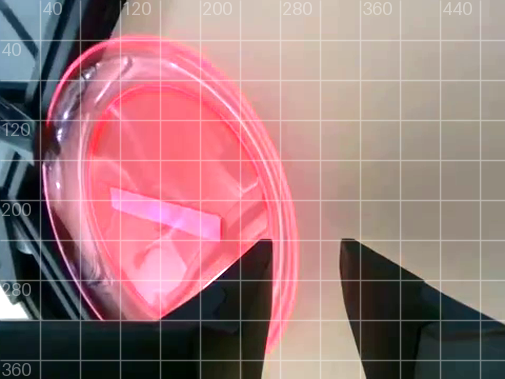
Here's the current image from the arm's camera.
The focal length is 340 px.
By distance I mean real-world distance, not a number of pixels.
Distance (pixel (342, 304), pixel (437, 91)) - 80 millimeters.
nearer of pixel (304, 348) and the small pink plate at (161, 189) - Pixel (304, 348).
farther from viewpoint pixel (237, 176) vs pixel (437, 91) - Pixel (237, 176).
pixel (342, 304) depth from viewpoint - 124 millimeters.
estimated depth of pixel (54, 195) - 212 millimeters.
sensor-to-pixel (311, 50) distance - 112 millimeters.
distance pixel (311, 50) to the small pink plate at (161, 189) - 95 millimeters.
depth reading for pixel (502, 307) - 94 millimeters.
